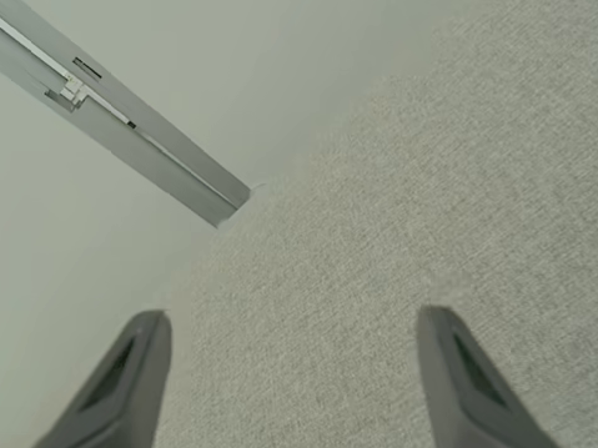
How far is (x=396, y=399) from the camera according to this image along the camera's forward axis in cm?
22.2

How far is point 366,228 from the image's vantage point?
0.302 metres

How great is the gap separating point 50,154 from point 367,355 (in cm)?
61.5

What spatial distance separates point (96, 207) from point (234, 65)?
0.254m

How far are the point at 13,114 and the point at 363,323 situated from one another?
0.606 m

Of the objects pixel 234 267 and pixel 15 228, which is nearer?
pixel 234 267

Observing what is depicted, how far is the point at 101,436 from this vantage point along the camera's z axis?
0.078 meters

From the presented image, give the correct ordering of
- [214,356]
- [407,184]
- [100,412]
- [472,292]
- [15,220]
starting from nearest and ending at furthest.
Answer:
[100,412], [472,292], [407,184], [214,356], [15,220]

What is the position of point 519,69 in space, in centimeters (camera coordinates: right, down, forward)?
(10.2, -7.1, 29.5)

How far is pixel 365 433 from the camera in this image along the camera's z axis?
0.728 feet

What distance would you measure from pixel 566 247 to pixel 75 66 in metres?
0.624

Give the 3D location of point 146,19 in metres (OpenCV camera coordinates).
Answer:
(-0.167, -0.223, 0.686)

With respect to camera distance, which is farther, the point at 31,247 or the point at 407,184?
the point at 31,247

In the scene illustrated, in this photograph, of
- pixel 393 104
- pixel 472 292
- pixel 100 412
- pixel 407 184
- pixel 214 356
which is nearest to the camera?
pixel 100 412

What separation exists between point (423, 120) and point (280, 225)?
0.348ft

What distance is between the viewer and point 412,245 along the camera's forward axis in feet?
0.877

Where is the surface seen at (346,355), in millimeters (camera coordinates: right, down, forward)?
(20, 55, 254)

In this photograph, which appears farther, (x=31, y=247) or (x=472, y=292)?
(x=31, y=247)

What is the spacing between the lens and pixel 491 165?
0.265 metres

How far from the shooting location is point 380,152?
13.49 inches

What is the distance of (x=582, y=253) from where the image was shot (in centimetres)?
20.6

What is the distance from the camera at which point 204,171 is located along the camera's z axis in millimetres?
784

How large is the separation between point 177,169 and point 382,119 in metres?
0.454
